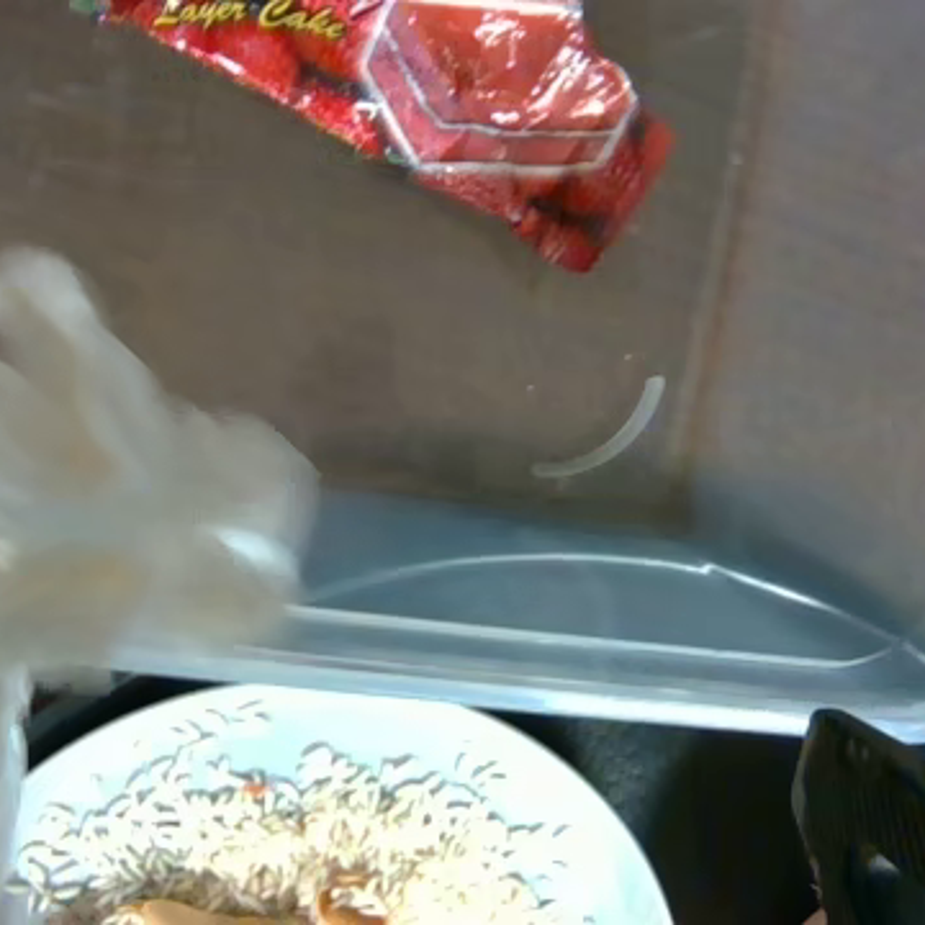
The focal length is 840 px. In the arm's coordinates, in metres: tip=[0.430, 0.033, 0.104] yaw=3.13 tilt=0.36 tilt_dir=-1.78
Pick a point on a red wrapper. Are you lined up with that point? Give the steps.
Red wrapper: pixel (450, 75)
Where the gripper would land: (364, 559)
Offset right in the picture ≈ 0.017 m
Offset up in the picture ≈ 0.105 m
Picture right, in the arm's axes = (cos(yaw), sin(yaw)) = (cos(3.13), sin(3.13)) = (-1.000, 0.012)
Picture up, in the arm's axes = (-sin(yaw), cos(yaw)) = (-0.012, -1.000)
Move = offset right × picture right + offset up × picture up = 0.017 × (-1.000, 0.012) + 0.105 × (-0.012, -1.000) = (-0.018, -0.105) m
Target = tip + move = (0.430, 0.033) + (-0.018, -0.105) = (0.412, -0.072) m
Length of the move = √((-0.018)² + (-0.105)²) = 0.107 m
Lined up (within 0.02 m)? 0.107 ≥ 0.02, so no
